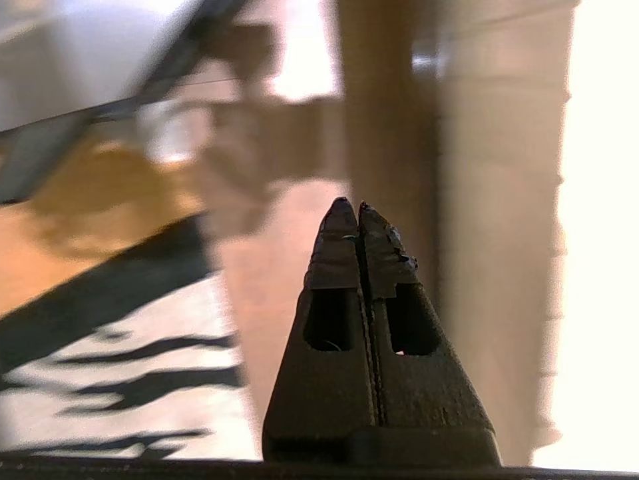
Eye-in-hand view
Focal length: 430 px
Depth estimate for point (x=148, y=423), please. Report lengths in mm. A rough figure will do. 670 millimeters
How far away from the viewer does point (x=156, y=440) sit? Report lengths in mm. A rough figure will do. 683 millimeters
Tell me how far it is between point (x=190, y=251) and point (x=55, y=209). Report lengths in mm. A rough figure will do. 179 millimeters
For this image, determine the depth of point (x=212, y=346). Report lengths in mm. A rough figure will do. 617 millimeters
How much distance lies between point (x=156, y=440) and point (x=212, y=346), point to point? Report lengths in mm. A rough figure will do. 211 millimeters
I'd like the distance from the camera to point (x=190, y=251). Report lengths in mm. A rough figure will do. 562 millimeters
